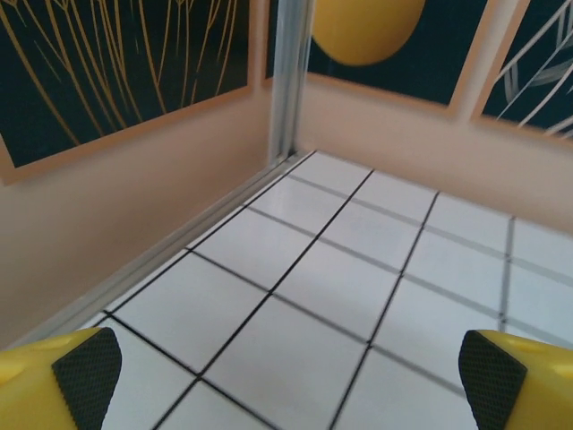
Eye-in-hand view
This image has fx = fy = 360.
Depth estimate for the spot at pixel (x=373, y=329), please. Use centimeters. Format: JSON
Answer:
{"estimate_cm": 31.2}
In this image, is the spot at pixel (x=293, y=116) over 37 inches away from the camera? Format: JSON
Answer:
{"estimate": false}
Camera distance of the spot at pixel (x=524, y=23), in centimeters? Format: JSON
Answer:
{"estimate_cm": 39.4}
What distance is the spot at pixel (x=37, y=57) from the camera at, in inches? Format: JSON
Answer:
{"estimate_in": 10.0}
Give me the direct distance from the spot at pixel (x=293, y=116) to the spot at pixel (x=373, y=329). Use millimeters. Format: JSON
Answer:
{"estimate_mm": 383}
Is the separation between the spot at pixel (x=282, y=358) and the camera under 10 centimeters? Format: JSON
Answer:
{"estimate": false}
